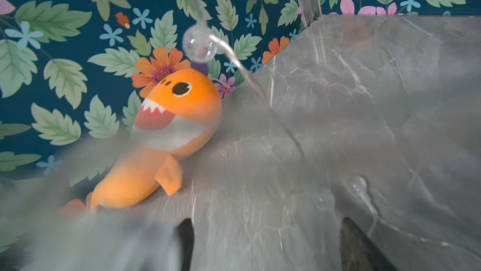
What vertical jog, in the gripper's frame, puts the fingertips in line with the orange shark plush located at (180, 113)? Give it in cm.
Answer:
2.6 centimetres down
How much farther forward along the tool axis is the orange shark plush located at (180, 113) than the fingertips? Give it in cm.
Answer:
About 15.7 centimetres
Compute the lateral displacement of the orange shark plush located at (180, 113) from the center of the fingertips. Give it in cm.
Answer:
9.8 centimetres to the left
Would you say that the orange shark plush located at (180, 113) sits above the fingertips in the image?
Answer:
Yes
